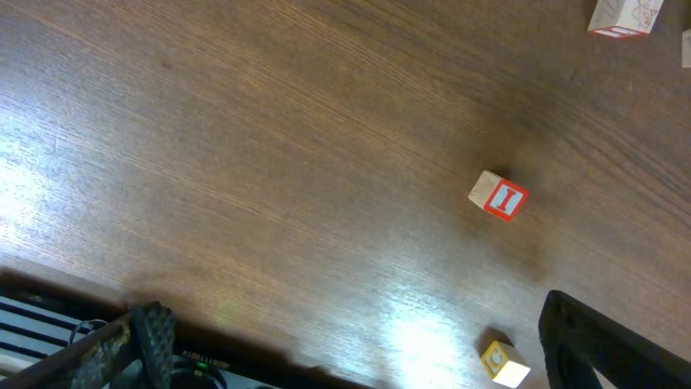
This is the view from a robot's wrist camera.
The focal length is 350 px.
### distance left right from fingers to the wooden block located at (624,17)?
right: 20.7 centimetres

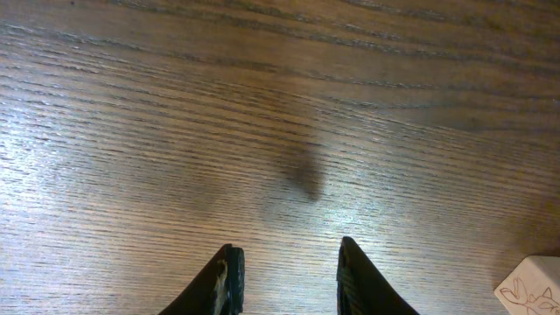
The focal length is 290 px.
### distance left right from fingers to the wooden block?
right: 11.9 centimetres

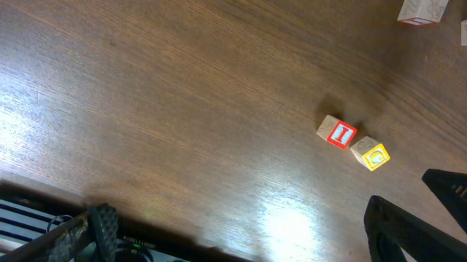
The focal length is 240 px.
### distance left right from fingers to the wooden block located at (422,12)?
right: 20.7 centimetres

